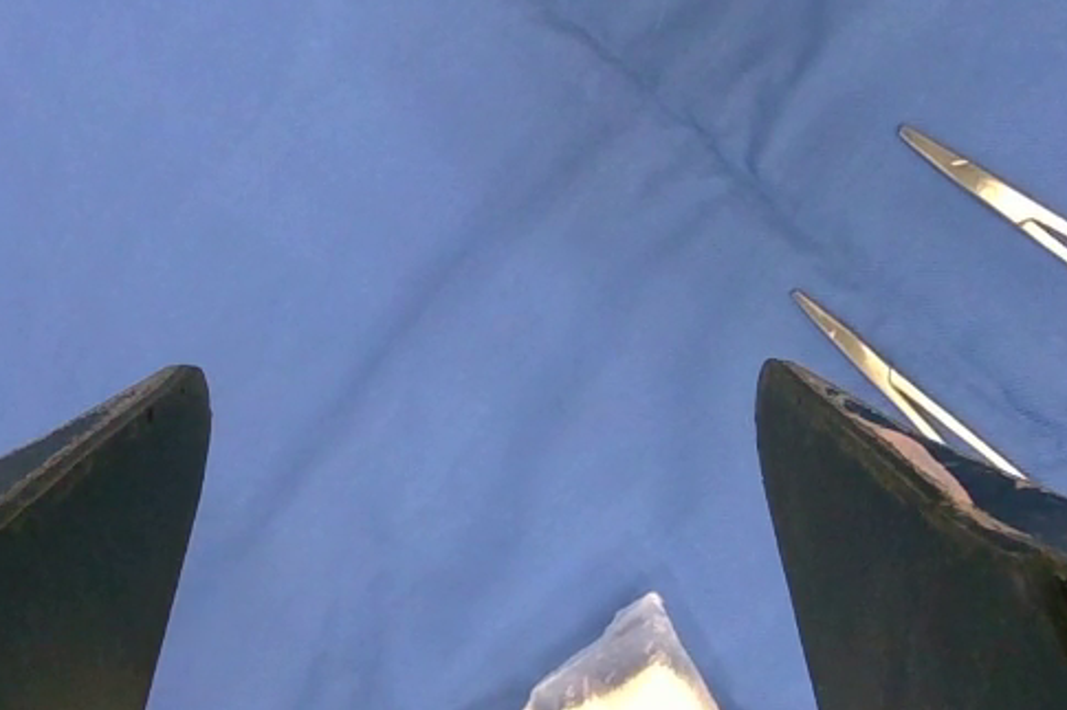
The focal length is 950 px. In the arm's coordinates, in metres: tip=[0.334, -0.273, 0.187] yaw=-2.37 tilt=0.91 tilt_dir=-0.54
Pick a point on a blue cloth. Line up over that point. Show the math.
Blue cloth: pixel (155, 58)
Where the gripper would land: (648, 310)
Error right in the picture ≈ -0.183 m
Error up in the picture ≈ 0.094 m
Picture right, in the arm's axes = (cos(yaw), sin(yaw)) = (cos(-2.37), sin(-2.37)) = (-0.717, -0.697)
Picture up, in the arm's axes = (-sin(yaw), cos(yaw)) = (0.697, -0.717)
Move = error right · picture right + error up · picture up = -0.183 · (-0.717, -0.697) + 0.094 · (0.697, -0.717) = (0.197, 0.060) m
New position = tip + move = (0.334, -0.273) + (0.197, 0.060) = (0.531, -0.213) m
Length of the move = √(0.197² + 0.060²) = 0.206 m
Lined up already (within 0.02 m)? 0.206 ≥ 0.02, so no
